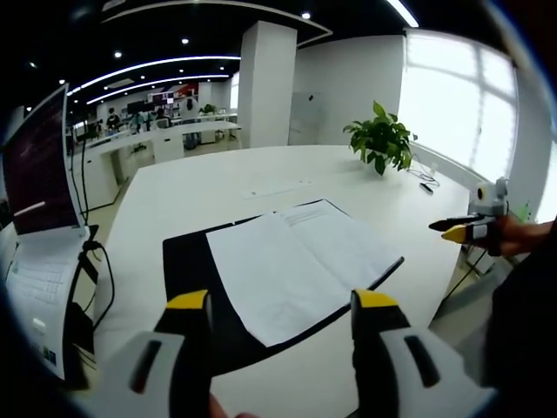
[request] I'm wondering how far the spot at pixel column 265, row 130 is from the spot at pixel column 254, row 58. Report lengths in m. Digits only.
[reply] 1.22
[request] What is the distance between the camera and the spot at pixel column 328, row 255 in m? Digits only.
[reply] 0.36
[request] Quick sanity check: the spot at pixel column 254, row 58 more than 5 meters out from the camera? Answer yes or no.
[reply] no
